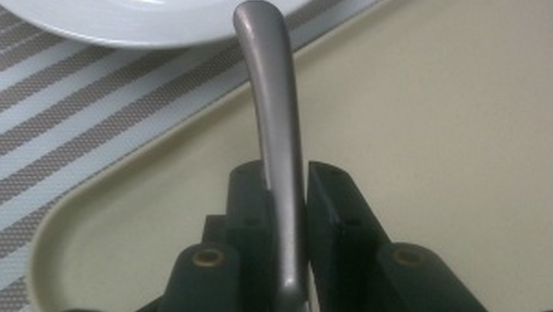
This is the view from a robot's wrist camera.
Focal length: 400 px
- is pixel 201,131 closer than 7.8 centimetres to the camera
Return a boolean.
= false
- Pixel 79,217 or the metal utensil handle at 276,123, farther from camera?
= pixel 79,217
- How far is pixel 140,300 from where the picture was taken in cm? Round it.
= 15
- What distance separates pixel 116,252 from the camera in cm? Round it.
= 16
